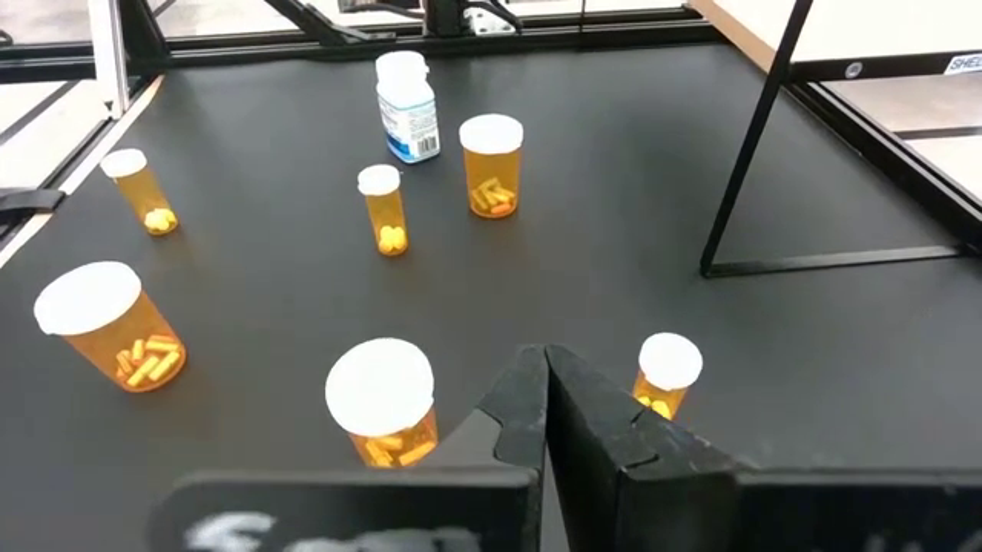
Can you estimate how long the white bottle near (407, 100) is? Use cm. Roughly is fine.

9

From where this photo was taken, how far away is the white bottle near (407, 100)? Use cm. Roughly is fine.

41

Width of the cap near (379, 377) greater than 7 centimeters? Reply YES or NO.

NO

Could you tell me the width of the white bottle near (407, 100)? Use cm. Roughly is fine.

5

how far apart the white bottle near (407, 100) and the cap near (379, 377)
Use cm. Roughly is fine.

27

